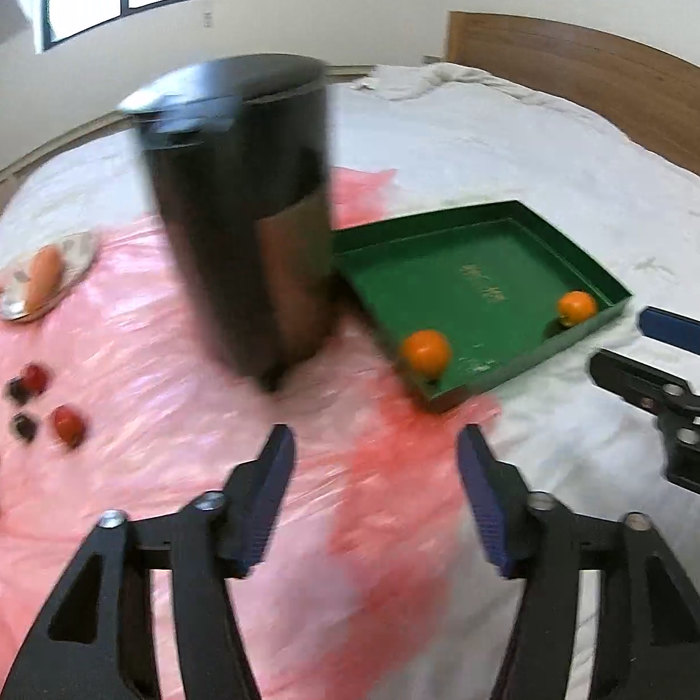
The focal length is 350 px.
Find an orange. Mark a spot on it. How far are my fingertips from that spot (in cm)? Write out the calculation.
Where the fingertips would meet: pixel (371, 432), depth ≈ 13.1 cm
Orange: pixel (426, 351), depth ≈ 25.9 cm
Forward = object depth − fingertip depth = 25.9 − 13.1 = 12.8 cm
Right of the fingertips ≈ 4.0 cm
Down from the fingertips ≈ -2.7 cm
Straight-line distance = √(forward² + right² + down²) = √(12.8² + 4.0² + (-2.7)²) = 13.7 cm
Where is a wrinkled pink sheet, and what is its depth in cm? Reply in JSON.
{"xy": [347, 597], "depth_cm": 15.1}
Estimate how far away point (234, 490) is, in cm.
8.1
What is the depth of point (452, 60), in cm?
130.0
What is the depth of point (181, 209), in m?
0.111
